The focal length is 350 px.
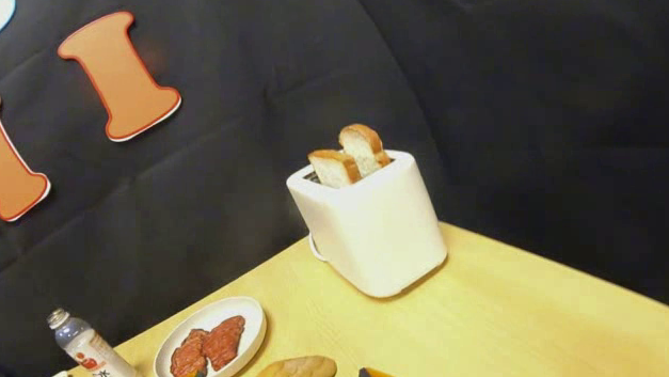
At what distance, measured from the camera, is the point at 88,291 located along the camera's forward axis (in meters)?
0.553

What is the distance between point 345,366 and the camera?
0.306m

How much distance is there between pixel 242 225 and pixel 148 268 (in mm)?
224

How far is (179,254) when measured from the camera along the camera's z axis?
0.628 meters

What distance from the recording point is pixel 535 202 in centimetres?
62.0

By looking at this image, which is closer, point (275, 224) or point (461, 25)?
point (461, 25)

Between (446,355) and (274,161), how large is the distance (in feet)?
1.708

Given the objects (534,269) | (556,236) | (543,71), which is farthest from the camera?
(556,236)

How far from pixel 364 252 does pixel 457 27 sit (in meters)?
0.513

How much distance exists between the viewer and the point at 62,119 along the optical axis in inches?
19.52

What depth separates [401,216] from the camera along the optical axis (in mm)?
353

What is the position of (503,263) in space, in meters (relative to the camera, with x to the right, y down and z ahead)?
(0.199, 0.090, 0.356)

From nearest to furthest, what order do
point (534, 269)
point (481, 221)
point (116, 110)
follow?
point (534, 269) < point (116, 110) < point (481, 221)

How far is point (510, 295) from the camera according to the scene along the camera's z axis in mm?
304

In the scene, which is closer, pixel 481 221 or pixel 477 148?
pixel 477 148

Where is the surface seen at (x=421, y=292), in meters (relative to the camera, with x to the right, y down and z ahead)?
(0.105, 0.132, 0.373)

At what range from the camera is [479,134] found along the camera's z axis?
658 mm

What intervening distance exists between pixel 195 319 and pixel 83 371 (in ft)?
1.174

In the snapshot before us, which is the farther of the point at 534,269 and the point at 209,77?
the point at 209,77

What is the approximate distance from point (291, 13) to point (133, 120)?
40.6 centimetres

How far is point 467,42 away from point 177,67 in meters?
0.551

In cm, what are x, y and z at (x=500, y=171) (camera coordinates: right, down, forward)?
(35.1, -4.8, 65.9)

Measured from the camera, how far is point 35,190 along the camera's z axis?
487 mm
